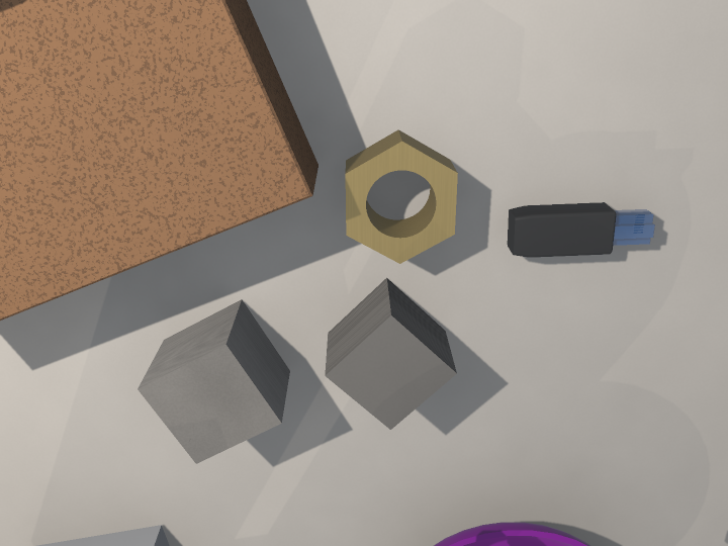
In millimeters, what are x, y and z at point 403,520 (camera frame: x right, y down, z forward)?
(18, 114, 320)

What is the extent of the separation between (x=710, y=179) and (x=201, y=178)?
0.186 metres

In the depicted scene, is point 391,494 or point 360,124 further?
point 391,494

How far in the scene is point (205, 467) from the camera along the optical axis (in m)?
0.307

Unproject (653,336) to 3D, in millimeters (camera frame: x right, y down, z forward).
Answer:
(119, 26, 285)

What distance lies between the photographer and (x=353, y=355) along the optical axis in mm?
248

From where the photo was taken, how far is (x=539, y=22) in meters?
0.238

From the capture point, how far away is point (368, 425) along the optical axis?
30.0 centimetres

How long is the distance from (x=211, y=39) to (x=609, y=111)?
142mm

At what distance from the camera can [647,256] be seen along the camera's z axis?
27.2 cm

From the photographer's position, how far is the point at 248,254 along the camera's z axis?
0.269m

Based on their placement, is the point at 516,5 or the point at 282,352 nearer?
the point at 516,5

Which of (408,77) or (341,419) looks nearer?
(408,77)

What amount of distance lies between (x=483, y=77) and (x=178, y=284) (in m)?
0.140

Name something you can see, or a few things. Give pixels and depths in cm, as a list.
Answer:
- nut (414, 228): 25.1 cm
- cube (217, 382): 24.7 cm
- plug (575, 230): 25.3 cm
- box (133, 137): 20.8 cm

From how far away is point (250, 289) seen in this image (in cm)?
27.5

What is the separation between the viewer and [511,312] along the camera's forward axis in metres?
0.280

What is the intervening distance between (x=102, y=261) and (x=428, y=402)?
0.146 meters
